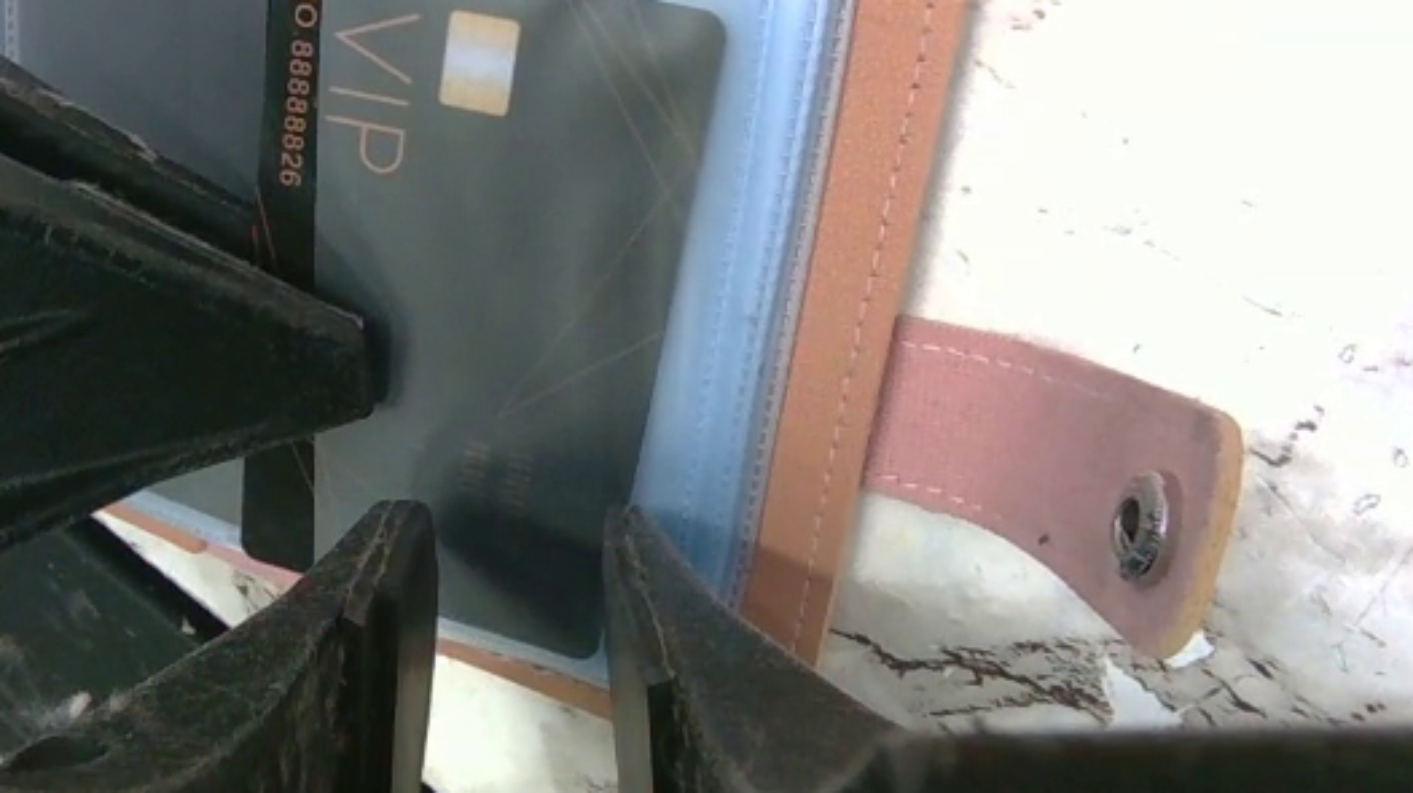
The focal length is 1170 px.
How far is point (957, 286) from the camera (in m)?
0.132
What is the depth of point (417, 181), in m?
0.144
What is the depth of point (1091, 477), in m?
0.116
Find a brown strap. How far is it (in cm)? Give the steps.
Location: (1030, 442)
Edges: (1022, 550), (1092, 364)
Size in the image = sqrt((1092 - 1022)^2 + (550 - 364)^2) = 199 px
Real size ≈ 2.1 cm
Depth = focal length * real size / size in the image = 1170 * 2.1 / 199 = 12.3 cm
